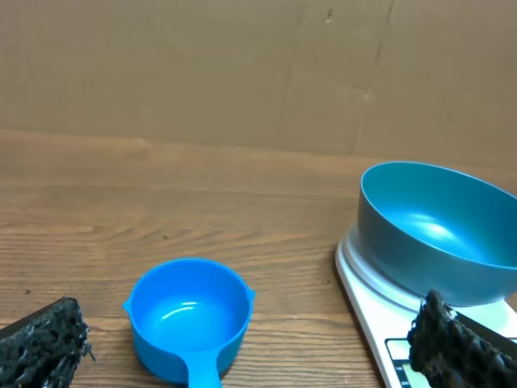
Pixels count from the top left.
find the forward offset of the bowl @ <457, 238> from the fingertips along the tool axis
24.4 cm
How far is it, along the gripper's heading, from the fingertips to the blue plastic handled scoop @ <189, 303>?
14.9 cm
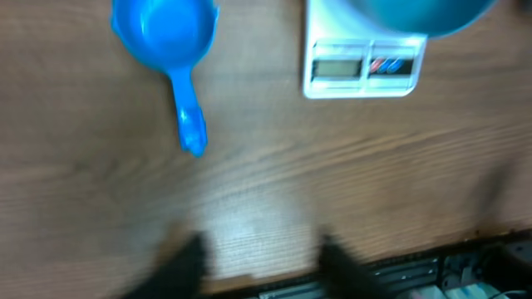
find the forward offset of the blue plastic handled scoop @ <165, 28> from the fingertips along the tool axis
23.0 cm
How far is it, along the gripper's heading, from the fingertips to the white scale @ <362, 57>?
26.7 cm
